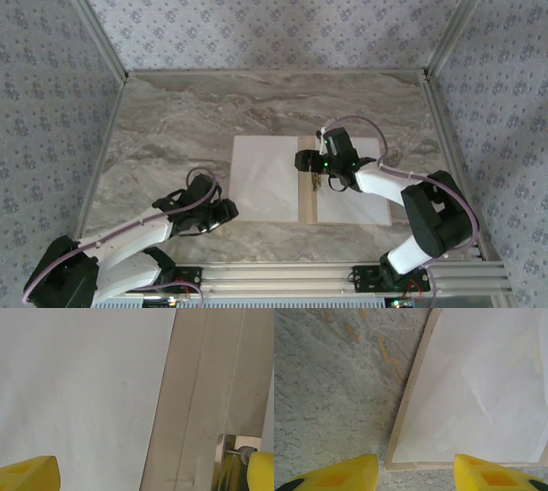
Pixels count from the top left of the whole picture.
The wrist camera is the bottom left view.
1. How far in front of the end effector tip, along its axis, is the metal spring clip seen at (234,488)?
1.7cm
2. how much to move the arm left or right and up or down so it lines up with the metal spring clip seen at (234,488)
3.8cm right, then 3.2cm down
